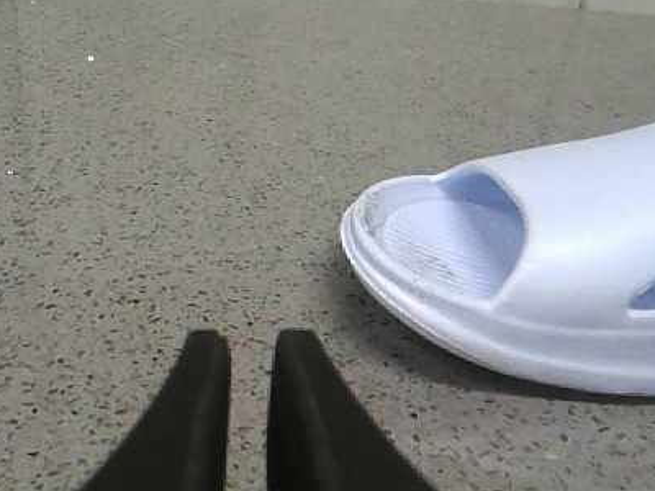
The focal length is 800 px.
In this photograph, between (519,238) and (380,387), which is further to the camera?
(519,238)

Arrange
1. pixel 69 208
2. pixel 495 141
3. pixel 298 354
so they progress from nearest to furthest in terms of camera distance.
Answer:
1. pixel 298 354
2. pixel 69 208
3. pixel 495 141

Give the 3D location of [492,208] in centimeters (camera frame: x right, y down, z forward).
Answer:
(5.9, -1.4, 30.0)

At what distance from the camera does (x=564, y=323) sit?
232 millimetres

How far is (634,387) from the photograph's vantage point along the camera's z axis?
0.797ft

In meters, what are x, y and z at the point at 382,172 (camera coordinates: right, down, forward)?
(0.024, -0.032, 0.353)

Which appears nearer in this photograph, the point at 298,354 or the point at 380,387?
the point at 298,354

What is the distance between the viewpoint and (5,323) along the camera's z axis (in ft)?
0.777

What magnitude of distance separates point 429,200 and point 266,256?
0.204 ft

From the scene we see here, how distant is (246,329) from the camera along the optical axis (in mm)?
250

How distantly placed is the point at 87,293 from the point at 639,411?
0.545 feet

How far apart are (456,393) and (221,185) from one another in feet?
0.437

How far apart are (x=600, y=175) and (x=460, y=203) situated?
2.19 inches

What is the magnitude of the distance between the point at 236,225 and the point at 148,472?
0.738 feet

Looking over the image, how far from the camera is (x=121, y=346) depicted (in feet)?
0.772

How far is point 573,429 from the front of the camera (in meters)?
0.234

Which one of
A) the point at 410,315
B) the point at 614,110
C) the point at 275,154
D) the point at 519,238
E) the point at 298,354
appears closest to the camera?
the point at 298,354

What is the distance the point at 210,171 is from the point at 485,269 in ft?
0.423

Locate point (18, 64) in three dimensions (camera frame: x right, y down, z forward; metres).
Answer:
(-0.162, -0.095, 0.407)

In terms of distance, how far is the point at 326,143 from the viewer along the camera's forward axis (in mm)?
372

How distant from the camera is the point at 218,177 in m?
0.330

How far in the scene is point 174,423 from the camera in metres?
0.087

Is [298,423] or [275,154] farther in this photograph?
[275,154]
